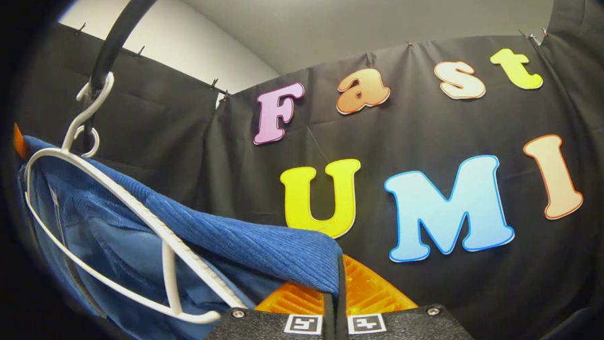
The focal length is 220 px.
Is the spot at x=458, y=220 or is the spot at x=209, y=166 the farther one from the camera? The spot at x=209, y=166.
At what distance from the camera does the spot at x=361, y=147 appear? In mm, please. Roughly is fine. Don't use digits. Seven hundred forty millimetres.
Work out how far the spot at x=174, y=188 is from the camera's viewpoint. In mm, please. Roughly is fine. Don't use digits. Nine hundred sixty-three millimetres.
